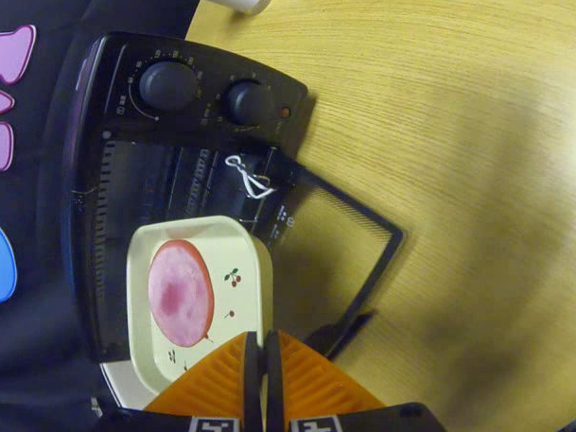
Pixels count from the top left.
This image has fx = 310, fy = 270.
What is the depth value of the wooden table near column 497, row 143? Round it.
16 cm

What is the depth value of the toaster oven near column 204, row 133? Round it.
20 cm

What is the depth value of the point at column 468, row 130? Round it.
18 cm

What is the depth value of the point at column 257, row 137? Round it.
23 cm

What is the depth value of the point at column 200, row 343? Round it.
18 cm

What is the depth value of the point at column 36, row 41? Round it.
38 cm

